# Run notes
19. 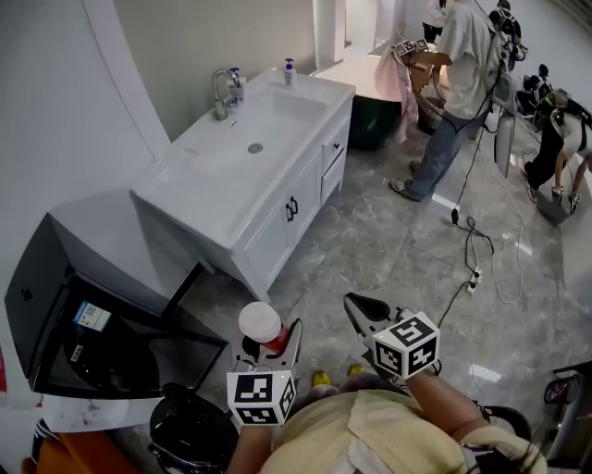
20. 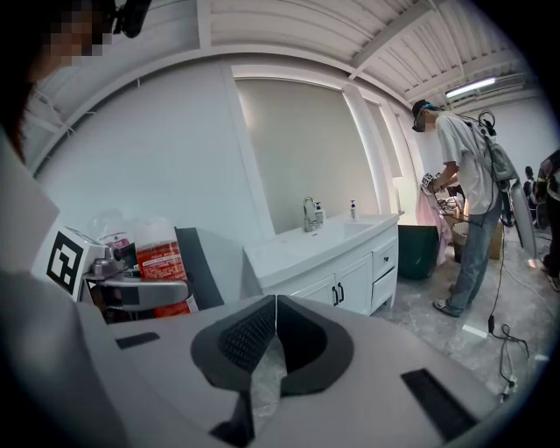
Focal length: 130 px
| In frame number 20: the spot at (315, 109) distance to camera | 115.8cm |
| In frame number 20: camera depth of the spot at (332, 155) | 124.1cm |
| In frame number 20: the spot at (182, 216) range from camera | 75.2cm |
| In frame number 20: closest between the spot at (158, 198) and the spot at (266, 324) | the spot at (266, 324) |
